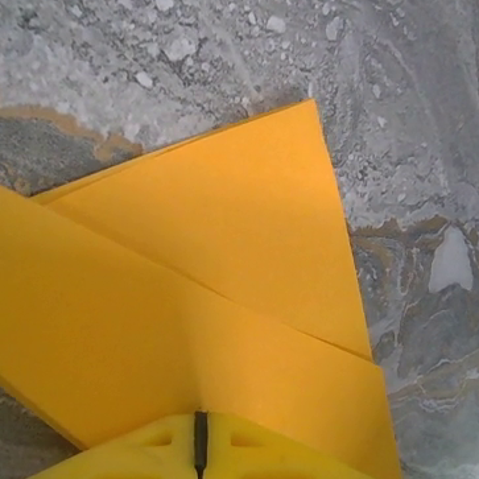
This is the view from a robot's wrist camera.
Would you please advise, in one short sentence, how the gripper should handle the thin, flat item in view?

Hold it gently near an edge so that it doesn't crease or tear.

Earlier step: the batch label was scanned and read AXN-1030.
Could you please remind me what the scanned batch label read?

It read AXN-1030.

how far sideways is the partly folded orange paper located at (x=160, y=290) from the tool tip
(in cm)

left by 0.6

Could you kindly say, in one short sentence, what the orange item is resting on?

The orange item is resting on a grey, stone-patterned surface.

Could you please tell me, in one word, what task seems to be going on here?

Folding

